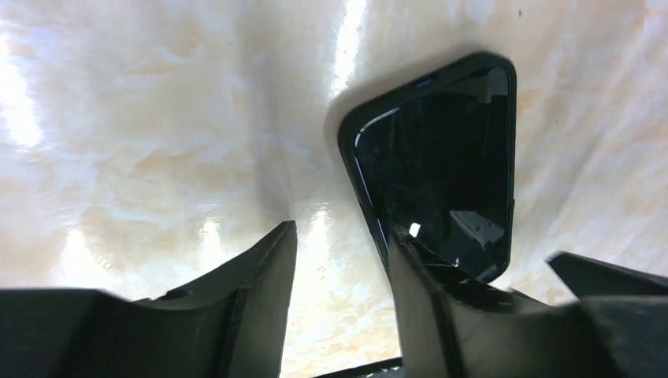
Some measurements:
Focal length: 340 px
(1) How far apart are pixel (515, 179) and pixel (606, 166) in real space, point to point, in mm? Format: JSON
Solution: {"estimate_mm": 71}
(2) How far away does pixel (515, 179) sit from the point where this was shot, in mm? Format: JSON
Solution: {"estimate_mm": 187}
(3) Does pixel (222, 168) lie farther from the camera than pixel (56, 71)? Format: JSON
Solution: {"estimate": true}
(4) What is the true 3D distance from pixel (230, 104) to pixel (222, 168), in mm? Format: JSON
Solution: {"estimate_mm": 26}
